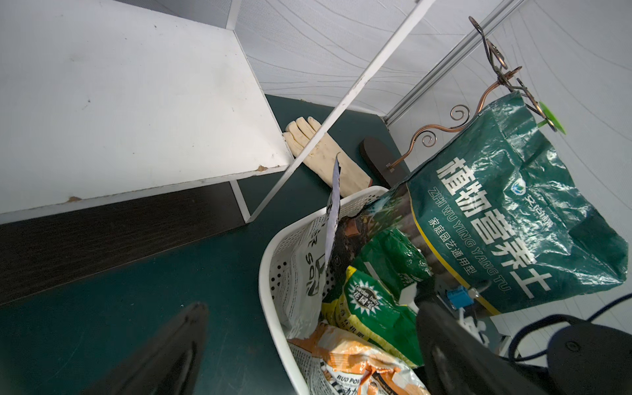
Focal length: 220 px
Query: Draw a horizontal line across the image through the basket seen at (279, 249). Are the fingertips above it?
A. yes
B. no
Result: B
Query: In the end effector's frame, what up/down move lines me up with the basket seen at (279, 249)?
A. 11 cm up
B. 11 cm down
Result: B
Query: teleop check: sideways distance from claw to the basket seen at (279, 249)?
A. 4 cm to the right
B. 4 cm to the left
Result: B
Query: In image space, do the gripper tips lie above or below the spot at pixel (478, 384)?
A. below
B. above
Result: B
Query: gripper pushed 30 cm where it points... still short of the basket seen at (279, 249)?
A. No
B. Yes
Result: A
